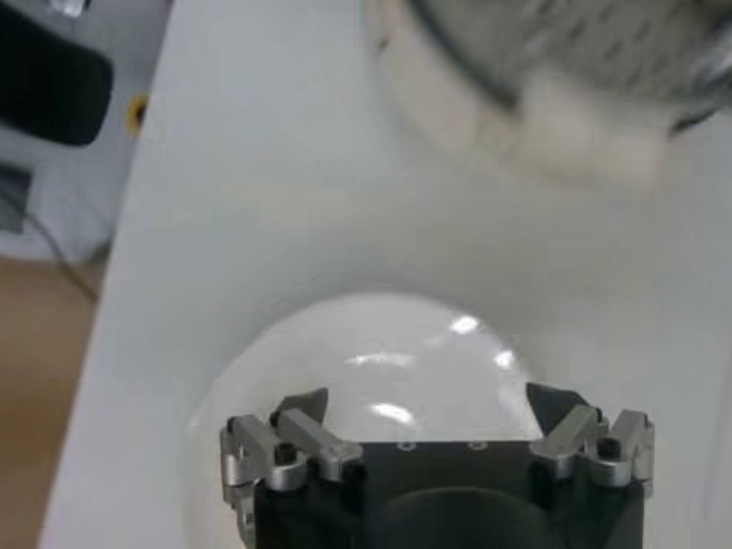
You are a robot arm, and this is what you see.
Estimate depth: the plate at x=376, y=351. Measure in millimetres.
419 mm
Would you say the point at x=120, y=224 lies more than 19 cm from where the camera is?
yes
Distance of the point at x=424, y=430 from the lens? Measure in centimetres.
42.6 cm
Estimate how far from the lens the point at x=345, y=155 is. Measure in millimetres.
428 mm
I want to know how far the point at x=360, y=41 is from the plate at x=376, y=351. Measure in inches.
10.6 in
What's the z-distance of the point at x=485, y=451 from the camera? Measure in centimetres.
15.6 cm
